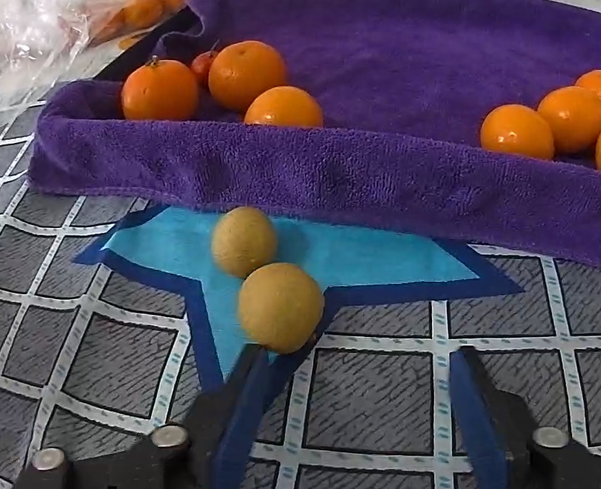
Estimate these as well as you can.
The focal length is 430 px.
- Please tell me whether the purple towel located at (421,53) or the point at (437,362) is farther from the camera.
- The purple towel located at (421,53).
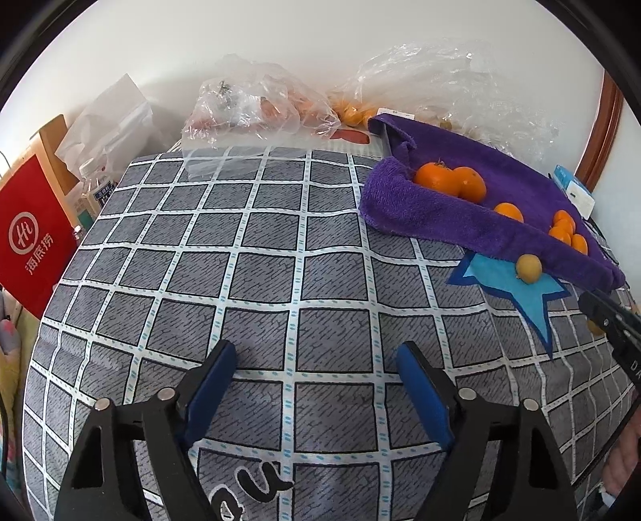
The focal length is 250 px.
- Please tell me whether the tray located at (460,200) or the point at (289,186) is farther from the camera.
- The point at (289,186).
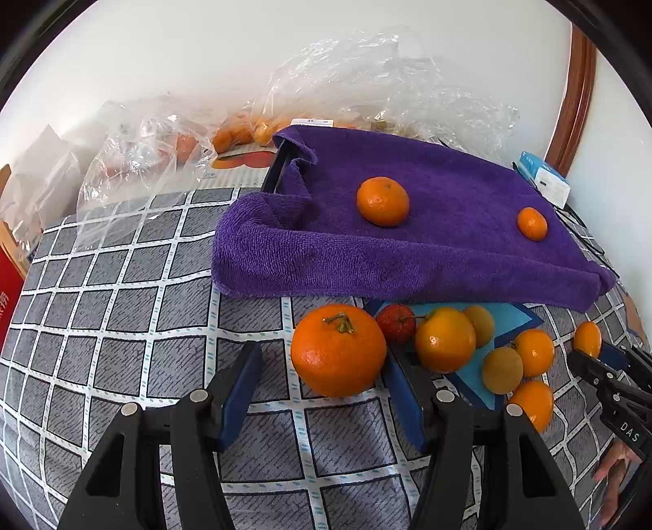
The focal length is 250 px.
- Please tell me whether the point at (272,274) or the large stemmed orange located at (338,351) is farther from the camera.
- The point at (272,274).
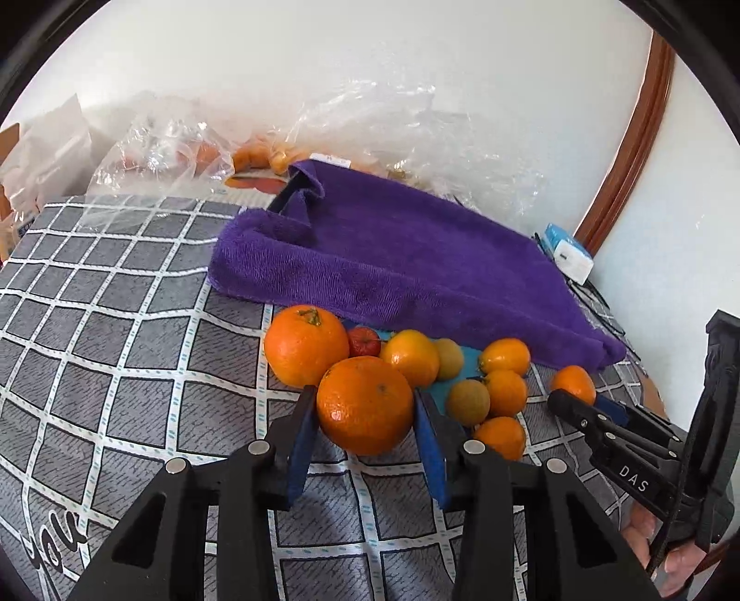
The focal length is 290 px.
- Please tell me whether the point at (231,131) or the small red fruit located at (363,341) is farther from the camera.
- The point at (231,131).
